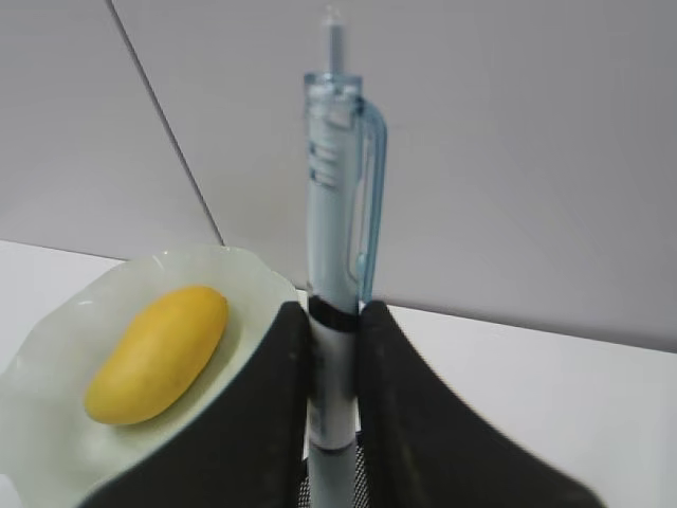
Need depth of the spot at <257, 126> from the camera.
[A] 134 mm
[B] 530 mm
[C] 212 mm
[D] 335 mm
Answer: [D]
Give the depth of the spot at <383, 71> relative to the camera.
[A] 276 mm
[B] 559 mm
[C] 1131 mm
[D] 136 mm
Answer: [A]
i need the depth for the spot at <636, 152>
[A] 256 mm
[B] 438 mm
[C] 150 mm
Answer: [A]
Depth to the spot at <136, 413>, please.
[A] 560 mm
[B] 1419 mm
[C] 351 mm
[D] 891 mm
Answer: [C]
